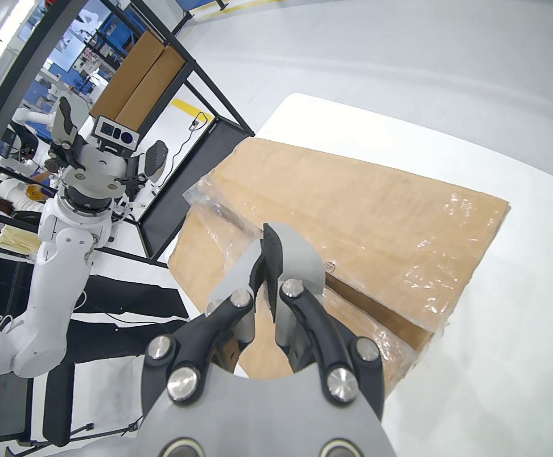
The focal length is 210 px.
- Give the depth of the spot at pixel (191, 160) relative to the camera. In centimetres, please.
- 107.6 centimetres
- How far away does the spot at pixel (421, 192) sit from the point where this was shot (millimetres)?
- 181 millimetres
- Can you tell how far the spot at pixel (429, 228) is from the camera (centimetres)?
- 17.2 centimetres
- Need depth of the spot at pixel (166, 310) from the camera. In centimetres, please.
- 99.4 centimetres
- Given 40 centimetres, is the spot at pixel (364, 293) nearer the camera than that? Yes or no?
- yes
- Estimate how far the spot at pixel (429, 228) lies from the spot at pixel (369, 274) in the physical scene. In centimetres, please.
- 5.9 centimetres
